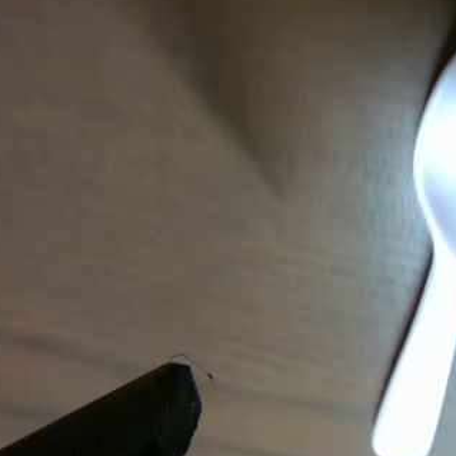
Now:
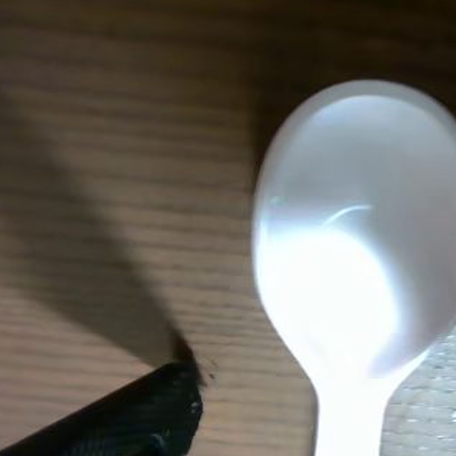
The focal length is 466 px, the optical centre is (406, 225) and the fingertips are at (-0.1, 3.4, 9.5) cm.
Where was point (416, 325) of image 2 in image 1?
out of view
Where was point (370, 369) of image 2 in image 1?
out of view
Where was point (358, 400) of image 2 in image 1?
out of view
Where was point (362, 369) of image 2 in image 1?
out of view
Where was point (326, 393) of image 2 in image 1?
[437, 260]
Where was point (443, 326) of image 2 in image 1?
out of view
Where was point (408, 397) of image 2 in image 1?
out of view
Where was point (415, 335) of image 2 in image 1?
out of view
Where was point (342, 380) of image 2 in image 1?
[450, 247]
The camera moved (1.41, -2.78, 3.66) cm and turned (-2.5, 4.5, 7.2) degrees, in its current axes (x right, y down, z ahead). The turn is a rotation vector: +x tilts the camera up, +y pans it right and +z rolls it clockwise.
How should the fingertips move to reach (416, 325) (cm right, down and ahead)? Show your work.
In image 1: out of view, so can't triangulate
Estimated depth ~ 7.6 cm
Right of the camera = (x - centre x) * depth / focal length = (416 - 406) * 7.6 / 466 = 0.2 cm
Down from the camera = (y - centre y) * depth / focal length = (325 - 225) * 7.6 / 466 = 1.6 cm
From the fingertips = (right, down, depth) - fingertips = (0.2, 1.6, 7.6) - (-0.1, 3.4, 9.5) = (0.3, -1.8, -1.9) cm
If I closed now, would that point be between the fingertips? no
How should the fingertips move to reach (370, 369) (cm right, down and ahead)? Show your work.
In image 1: out of view, so can't triangulate
Estimated depth ~ 8.0 cm
Right of the camera = (x - centre x) * depth / focal length = (370 - 406) * 8.0 / 466 = -0.6 cm
Down from the camera = (y - centre y) * depth / focal length = (369 - 225) * 8.0 / 466 = 2.5 cm
From the fingertips = (right, down, depth) - fingertips = (-0.6, 2.5, 8.0) - (-0.1, 3.4, 9.5) = (-0.5, -0.9, -1.5) cm
If I closed now, would that point be between the fingertips? maybe
